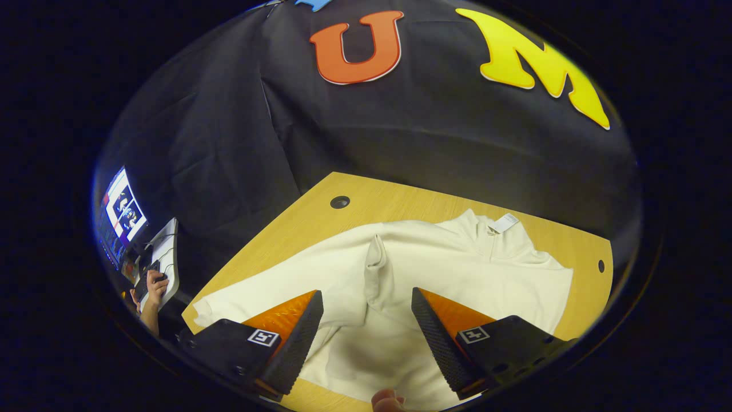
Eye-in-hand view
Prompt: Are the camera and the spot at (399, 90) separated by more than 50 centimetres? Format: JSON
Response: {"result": false}

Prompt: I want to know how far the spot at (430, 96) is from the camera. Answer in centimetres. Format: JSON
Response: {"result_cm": 31.9}

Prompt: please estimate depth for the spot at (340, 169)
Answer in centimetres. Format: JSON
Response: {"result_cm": 63.2}

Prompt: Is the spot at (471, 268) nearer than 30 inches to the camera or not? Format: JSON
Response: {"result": true}

